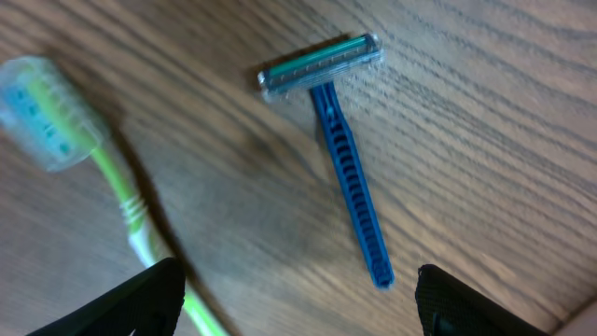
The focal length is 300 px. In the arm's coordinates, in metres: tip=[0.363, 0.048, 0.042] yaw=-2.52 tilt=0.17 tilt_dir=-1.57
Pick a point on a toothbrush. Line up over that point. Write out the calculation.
Toothbrush: at (52, 124)
Where the gripper would land: (287, 210)
Gap right in the image ~ -0.083 m
Gap up in the image ~ 0.042 m
Image right, in the arm's axes = (cos(yaw), sin(yaw)) = (cos(-2.52), sin(-2.52)) = (-0.813, -0.582)
Image up, in the arm's axes = (-sin(yaw), cos(yaw)) = (0.582, -0.813)
Move = gap right * image right + gap up * image up = -0.083 * (-0.813, -0.582) + 0.042 * (0.582, -0.813) = (0.092, 0.014) m
New position = tip + move = (0.363, 0.048) + (0.092, 0.014) = (0.455, 0.062) m
Length of the move = sqrt(0.092**2 + 0.014**2) = 0.093 m
Lined up before moving (within 0.02 m)? 0.093 >= 0.02, so no
